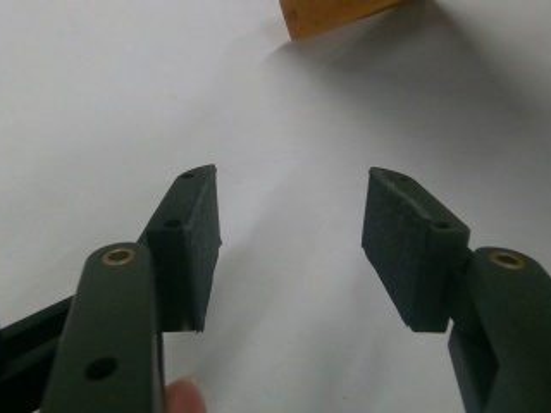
### Which of the two, the point at (173, 190) or the point at (37, 162), is further from the camera?
the point at (37, 162)

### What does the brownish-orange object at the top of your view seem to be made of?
Wood

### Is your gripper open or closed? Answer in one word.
Open

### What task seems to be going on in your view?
Possibly reaching for an object

### Find the distance between the block at (333, 16) and the camera.
17.5 centimeters

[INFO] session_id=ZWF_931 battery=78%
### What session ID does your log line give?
ZWF_931

### The point at (11, 18): more than 40 centimeters from the lens or not?
nope

